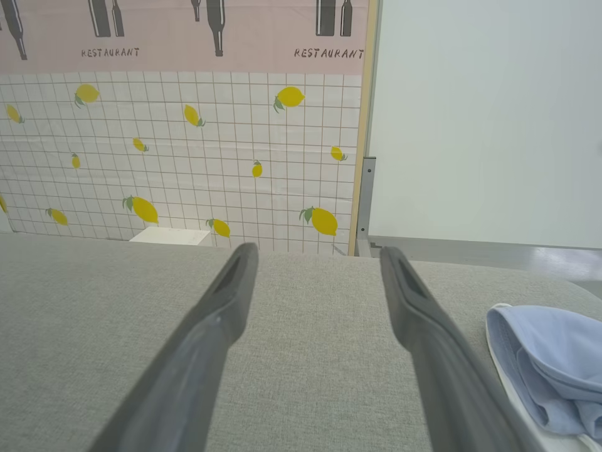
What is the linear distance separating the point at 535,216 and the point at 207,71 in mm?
1149

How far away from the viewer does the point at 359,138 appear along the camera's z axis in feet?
2.783

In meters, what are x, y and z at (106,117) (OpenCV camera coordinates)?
(-0.570, -0.318, 0.911)

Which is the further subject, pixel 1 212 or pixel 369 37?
pixel 1 212

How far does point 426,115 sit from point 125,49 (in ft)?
2.873

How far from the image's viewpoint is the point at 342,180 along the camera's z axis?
0.900 metres

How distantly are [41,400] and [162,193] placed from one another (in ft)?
2.739

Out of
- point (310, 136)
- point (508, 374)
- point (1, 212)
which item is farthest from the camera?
point (1, 212)

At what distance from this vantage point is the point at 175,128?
900mm

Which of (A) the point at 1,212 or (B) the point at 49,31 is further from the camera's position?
(A) the point at 1,212

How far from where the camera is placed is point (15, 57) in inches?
34.10

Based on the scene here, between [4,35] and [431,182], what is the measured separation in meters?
1.356

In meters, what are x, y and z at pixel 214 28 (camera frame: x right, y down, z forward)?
(-0.219, -0.498, 0.777)

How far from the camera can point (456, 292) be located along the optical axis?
377 millimetres

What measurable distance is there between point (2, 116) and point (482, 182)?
1563mm

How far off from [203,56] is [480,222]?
1025mm

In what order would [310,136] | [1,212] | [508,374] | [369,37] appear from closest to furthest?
[508,374] < [369,37] < [310,136] < [1,212]

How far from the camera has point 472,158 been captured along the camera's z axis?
98.6 centimetres

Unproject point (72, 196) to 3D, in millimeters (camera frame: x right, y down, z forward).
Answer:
(-773, -101, 1050)

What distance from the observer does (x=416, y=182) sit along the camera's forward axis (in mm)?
1042

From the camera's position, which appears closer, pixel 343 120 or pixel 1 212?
pixel 343 120

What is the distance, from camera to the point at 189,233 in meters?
1.012

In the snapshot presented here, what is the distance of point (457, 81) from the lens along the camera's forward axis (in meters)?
0.899
